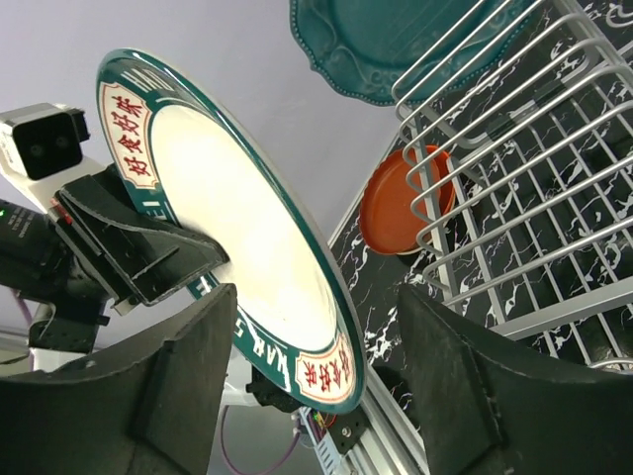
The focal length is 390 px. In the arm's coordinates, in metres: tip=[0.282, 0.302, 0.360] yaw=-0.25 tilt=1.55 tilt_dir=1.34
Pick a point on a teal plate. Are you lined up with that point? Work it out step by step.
Teal plate: pixel (194, 172)
Where the gripper would land if lowered vertically: right of the image
Error right in the image ≈ -0.051 m
Error up in the image ≈ 0.082 m
Image right, in the arm's axes = (cos(yaw), sin(yaw)) = (cos(-0.25), sin(-0.25)) = (0.969, -0.247)
Image up, in the arm's axes = (-sin(yaw), cos(yaw)) = (0.247, 0.969)
Move = error right × image right + error up × image up = -0.051 × (0.969, -0.247) + 0.082 × (0.247, 0.969) = (-0.029, 0.092) m
New position = tip + move = (0.282, 0.302) + (-0.029, 0.092) = (0.253, 0.394) m
Length of the move = √((-0.029)² + 0.092²) = 0.096 m
Lined up (within 0.02 m)? 0.096 ≥ 0.02, so no
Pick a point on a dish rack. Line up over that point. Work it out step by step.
Dish rack: pixel (561, 232)
Where the gripper would land if lowered vertically: right of the image
Error right in the image ≈ 0.016 m (measured parallel to the ground, though from here the point appears left of the landing spot)
Error up in the image ≈ 0.193 m
Image right, in the arm's axes = (cos(yaw), sin(yaw)) = (cos(-0.25), sin(-0.25)) = (0.969, -0.247)
Image up, in the arm's axes = (-sin(yaw), cos(yaw)) = (0.247, 0.969)
Move = error right × image right + error up × image up = 0.016 × (0.969, -0.247) + 0.193 × (0.247, 0.969) = (0.063, 0.183) m
New position = tip + move = (0.282, 0.302) + (0.063, 0.183) = (0.345, 0.485) m
Length of the move = √(0.063² + 0.183²) = 0.194 m
Lined up before the move (within 0.02 m)? 0.194 ≥ 0.02, so no
